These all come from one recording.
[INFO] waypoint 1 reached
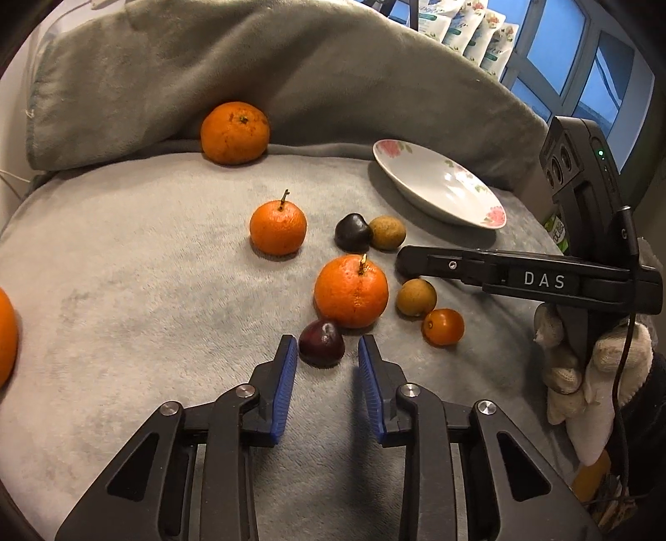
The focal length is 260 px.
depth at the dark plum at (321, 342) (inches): 4.7
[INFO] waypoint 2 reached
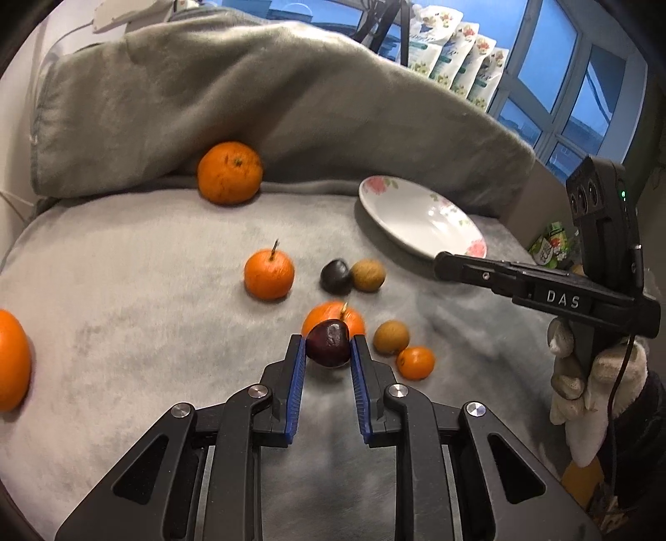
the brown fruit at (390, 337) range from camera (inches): 6.8
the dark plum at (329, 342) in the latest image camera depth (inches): 4.7
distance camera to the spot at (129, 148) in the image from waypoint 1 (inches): 7.4
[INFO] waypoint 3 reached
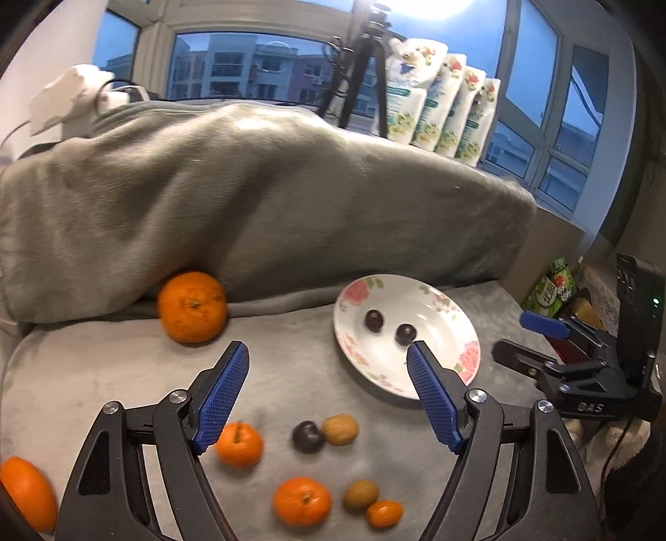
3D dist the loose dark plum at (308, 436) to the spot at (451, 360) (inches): 7.2
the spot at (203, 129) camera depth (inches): 6.5
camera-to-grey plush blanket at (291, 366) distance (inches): 9.3
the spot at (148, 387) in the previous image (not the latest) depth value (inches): 4.5
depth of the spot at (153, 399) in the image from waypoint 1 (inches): 3.5
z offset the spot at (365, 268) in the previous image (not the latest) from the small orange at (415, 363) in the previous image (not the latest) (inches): 1.9
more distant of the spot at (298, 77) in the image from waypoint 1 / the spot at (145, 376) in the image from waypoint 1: spot at (298, 77) in the image from waypoint 1
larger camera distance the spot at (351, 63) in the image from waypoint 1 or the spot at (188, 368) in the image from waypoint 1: spot at (351, 63) in the image from waypoint 1
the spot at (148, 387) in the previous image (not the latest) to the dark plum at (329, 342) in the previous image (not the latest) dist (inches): 4.5
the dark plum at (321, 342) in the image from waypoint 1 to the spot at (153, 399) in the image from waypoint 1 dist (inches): 3.5
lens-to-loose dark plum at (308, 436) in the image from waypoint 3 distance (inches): 6.7
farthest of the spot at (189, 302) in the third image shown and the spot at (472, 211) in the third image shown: spot at (472, 211) in the third image shown
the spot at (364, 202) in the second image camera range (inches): 10.4
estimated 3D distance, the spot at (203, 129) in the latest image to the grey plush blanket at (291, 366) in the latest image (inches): 9.0
